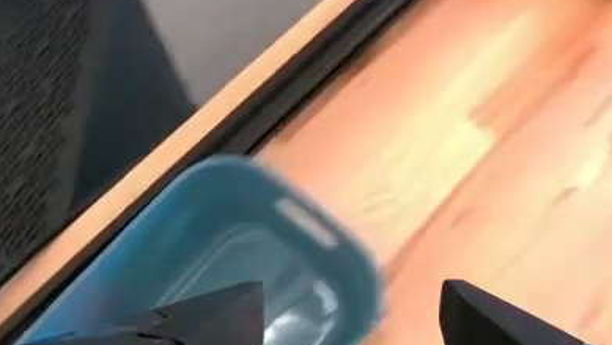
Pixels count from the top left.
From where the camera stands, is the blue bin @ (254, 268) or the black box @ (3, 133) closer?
blue bin
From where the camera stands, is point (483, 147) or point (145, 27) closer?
point (483, 147)
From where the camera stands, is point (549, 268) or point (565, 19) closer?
point (549, 268)
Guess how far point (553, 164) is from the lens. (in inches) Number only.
11.0
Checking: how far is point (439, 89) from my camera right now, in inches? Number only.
11.9
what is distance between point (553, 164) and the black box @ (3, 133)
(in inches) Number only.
24.0
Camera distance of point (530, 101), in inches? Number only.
11.6
